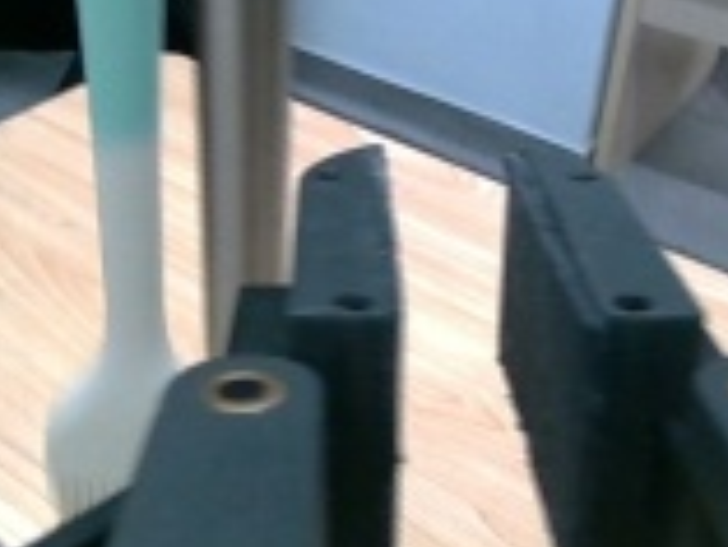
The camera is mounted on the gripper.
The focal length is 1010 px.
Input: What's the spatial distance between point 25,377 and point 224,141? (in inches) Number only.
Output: 13
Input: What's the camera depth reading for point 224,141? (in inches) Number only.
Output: 8
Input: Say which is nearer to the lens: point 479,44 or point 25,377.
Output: point 25,377
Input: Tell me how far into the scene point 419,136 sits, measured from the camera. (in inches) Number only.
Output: 71
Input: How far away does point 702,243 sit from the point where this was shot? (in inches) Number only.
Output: 64
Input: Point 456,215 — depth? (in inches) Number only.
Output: 25
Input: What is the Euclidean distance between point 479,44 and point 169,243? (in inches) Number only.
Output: 48
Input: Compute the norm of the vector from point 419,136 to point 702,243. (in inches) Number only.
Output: 20
